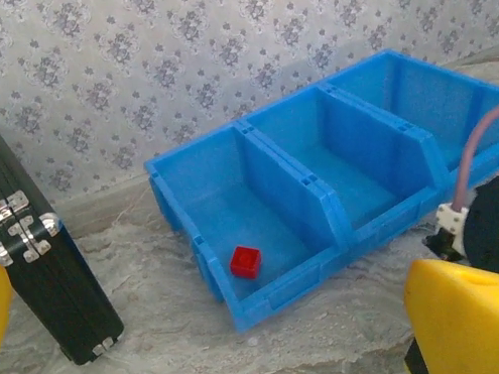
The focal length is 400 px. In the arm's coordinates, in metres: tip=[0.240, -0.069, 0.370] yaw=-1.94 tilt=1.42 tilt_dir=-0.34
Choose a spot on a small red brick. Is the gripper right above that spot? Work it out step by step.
Small red brick: pixel (245, 261)
Spot straight below the gripper: below the image
Gap right in the image: about -0.015 m
Gap up in the image: about 0.264 m
Image right, in the arm's axes = (cos(yaw), sin(yaw)) = (cos(-1.94), sin(-1.94)) = (-0.361, -0.933)
Image up, in the arm's axes = (-sin(yaw), cos(yaw)) = (0.933, -0.361)
Move = gap right * image right + gap up * image up = -0.015 * (-0.361, -0.933) + 0.264 * (0.933, -0.361) = (0.252, -0.081) m
Goal = tip + move = (0.240, -0.069) + (0.252, -0.081) = (0.492, -0.150) m
Distance to move = sqrt(0.252^2 + (-0.081)^2) = 0.265 m
Lined up (within 0.02 m)? 0.265 >= 0.02, so no
